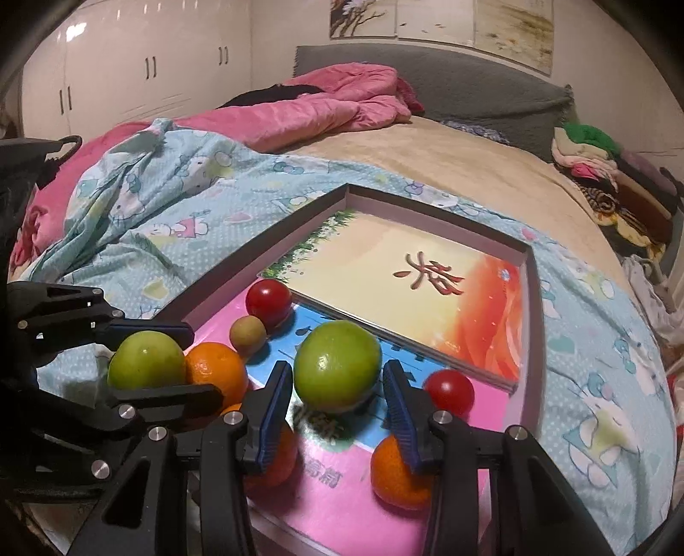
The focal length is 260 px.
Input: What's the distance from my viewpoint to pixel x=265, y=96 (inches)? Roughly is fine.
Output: 42 inches
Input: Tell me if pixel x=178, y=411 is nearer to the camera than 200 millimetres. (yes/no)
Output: yes
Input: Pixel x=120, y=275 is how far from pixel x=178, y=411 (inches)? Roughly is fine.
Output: 9 inches
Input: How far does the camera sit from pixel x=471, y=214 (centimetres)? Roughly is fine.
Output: 31 centimetres
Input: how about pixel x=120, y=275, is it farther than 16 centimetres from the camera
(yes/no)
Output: yes
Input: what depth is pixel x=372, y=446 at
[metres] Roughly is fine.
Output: 0.12 metres
